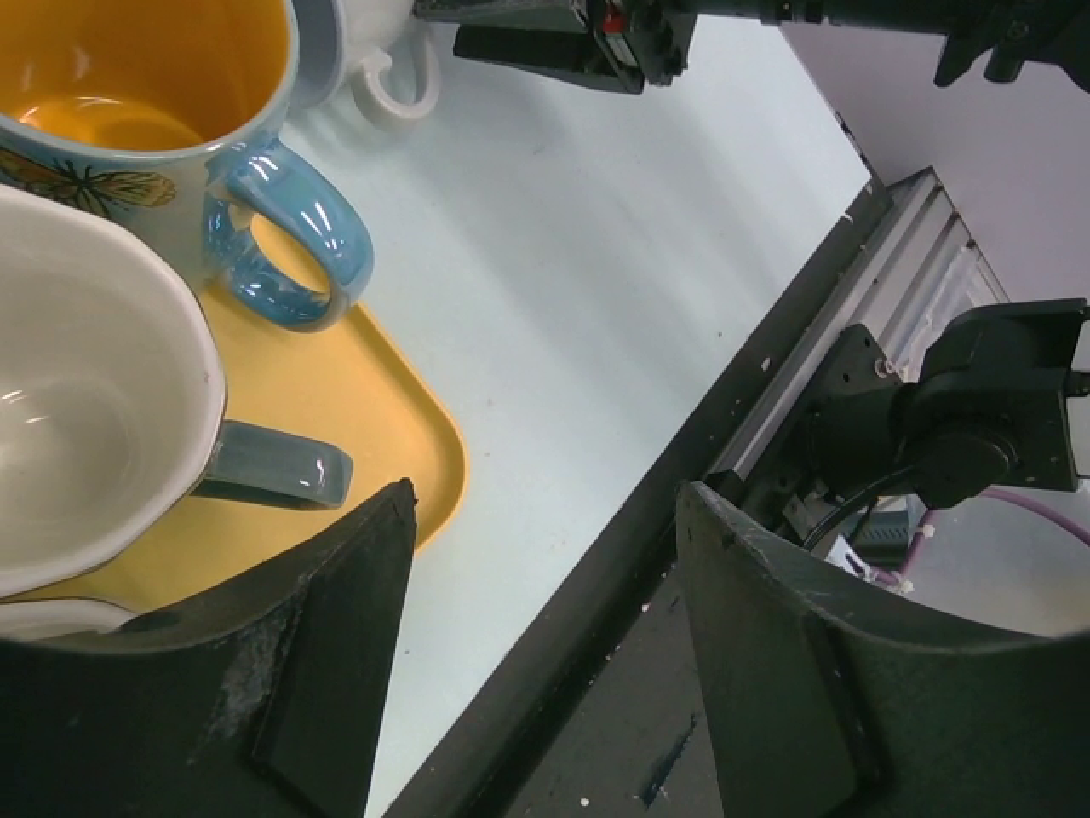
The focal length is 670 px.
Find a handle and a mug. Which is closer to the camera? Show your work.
Handle: at (269, 183), depth ~ 17.1 cm
Mug: at (142, 109), depth ~ 24.1 cm
Compare the depths: 17.1 < 24.1
Answer: handle
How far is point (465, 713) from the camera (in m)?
0.279
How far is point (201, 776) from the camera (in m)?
0.064
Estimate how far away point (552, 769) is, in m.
0.290
